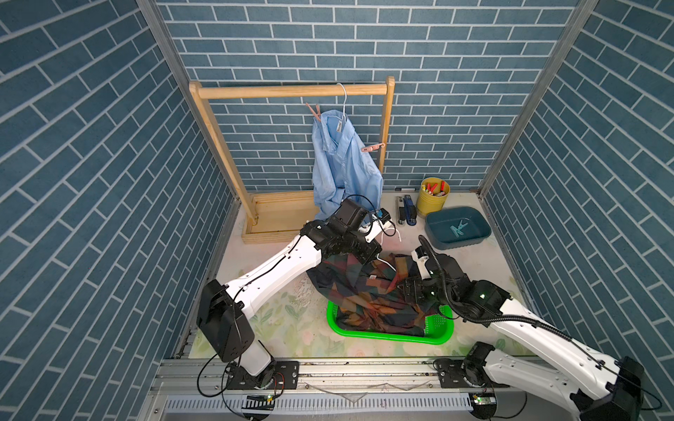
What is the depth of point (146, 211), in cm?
71.9
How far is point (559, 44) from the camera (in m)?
0.786
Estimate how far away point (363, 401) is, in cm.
71.6
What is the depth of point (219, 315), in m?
0.471
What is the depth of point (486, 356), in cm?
65.2
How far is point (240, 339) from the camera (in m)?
0.442
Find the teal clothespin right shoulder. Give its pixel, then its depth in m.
(457, 231), 1.077 m
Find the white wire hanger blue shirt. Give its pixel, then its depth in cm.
(344, 118), 77.8 cm
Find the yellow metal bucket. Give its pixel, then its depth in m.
(433, 192), 1.093 m
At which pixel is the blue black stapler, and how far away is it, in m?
(410, 209), 1.109 m
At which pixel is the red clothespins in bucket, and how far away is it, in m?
(428, 187), 1.070 m
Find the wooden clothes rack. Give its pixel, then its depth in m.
(270, 216), 1.136 m
